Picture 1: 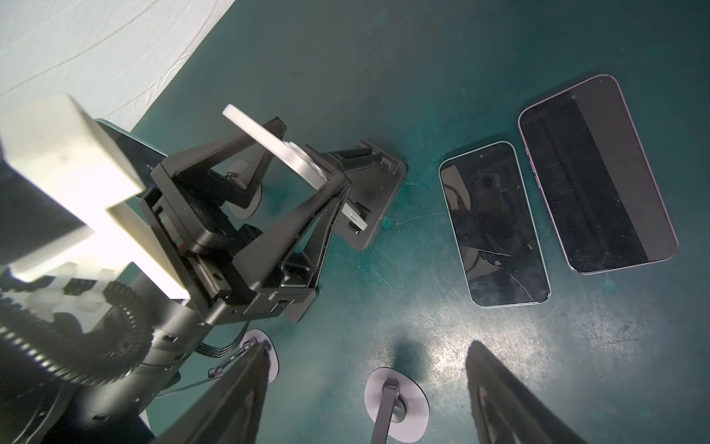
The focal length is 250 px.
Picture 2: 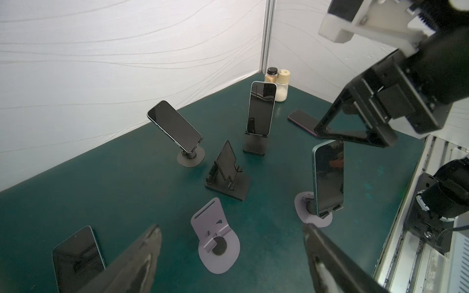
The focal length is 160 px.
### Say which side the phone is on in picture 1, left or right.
right

